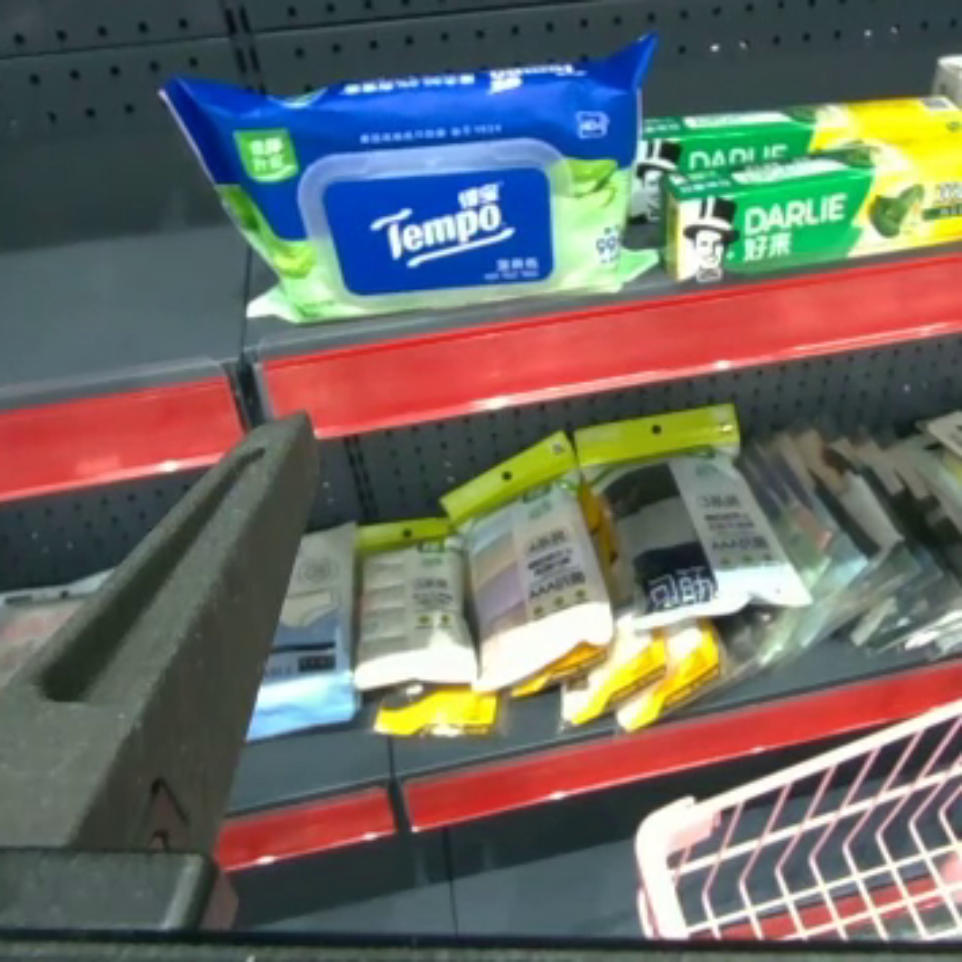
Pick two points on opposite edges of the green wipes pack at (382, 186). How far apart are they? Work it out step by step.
Real size ~ 17.8 cm
Endpoints: (222, 201), (630, 163)
Size in pixels = sqrt((630 - 222)**2 + (201 - 163)**2) = 410 px
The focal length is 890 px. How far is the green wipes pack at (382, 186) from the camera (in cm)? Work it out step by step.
Distance from the camera = focal length * real size / size in pixels = 890 * 17.8 / 410 = 38.6 cm
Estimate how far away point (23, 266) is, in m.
0.474
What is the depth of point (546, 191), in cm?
39.1
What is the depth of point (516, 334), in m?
0.432
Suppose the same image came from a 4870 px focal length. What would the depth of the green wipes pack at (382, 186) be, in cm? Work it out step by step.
Distance from the camera = focal length * real size / size in pixels = 4870 * 17.8 / 410 = 211.4 cm
